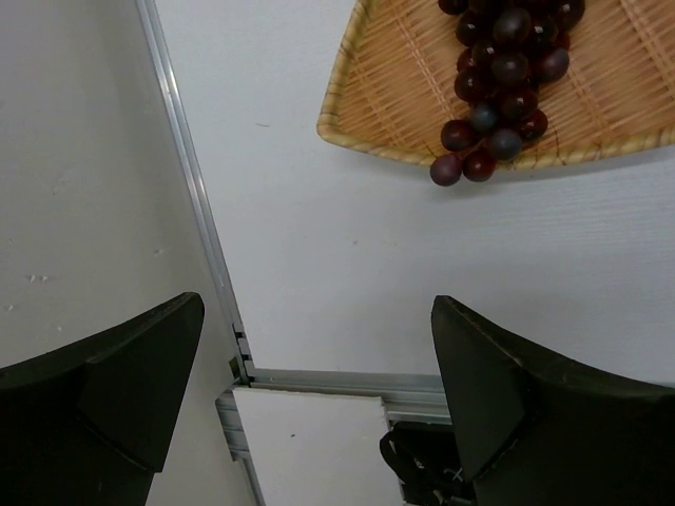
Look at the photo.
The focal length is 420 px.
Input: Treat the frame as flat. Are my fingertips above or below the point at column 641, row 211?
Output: The fingertips appear below the point at column 641, row 211 in the frame.
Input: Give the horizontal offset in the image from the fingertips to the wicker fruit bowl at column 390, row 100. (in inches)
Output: 1.9 in to the right to line up with the wicker fruit bowl at column 390, row 100.
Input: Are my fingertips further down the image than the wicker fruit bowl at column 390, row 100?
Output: Yes.
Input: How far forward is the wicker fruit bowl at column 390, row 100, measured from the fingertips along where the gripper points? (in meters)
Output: Looks like 0.193 m.
